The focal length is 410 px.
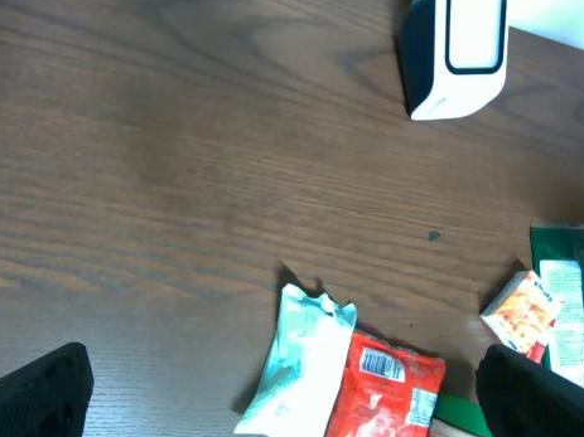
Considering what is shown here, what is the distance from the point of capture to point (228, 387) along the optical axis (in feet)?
1.133

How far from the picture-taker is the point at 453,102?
16.36 inches

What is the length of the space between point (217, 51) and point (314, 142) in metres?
0.126

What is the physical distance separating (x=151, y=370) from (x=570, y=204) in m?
0.512

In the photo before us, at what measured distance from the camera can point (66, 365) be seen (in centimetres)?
8.5

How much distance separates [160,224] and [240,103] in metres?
0.135

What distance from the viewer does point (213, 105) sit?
0.375 metres

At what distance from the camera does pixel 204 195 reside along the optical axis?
361 mm

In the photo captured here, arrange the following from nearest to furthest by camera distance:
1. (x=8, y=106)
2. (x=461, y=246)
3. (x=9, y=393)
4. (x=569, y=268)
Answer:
1. (x=9, y=393)
2. (x=8, y=106)
3. (x=461, y=246)
4. (x=569, y=268)

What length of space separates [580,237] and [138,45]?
53.4 cm

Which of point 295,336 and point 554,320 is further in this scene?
point 554,320

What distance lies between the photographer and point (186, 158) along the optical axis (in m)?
0.360

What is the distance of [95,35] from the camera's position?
13.72 inches

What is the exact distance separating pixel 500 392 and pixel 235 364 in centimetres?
29.4

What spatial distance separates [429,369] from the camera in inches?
15.30

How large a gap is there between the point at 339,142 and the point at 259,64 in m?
0.110

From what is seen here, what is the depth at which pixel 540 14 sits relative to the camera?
1.666 ft

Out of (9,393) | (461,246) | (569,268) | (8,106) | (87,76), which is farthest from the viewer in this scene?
(569,268)

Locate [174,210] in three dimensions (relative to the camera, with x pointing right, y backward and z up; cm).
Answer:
(-10.1, -35.0, 0.7)

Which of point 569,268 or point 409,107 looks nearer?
point 409,107

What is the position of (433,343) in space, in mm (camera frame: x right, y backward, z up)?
(143, -419, -127)

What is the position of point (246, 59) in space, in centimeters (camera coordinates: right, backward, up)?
(-4.4, -39.3, 15.3)

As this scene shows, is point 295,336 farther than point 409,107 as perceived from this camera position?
No
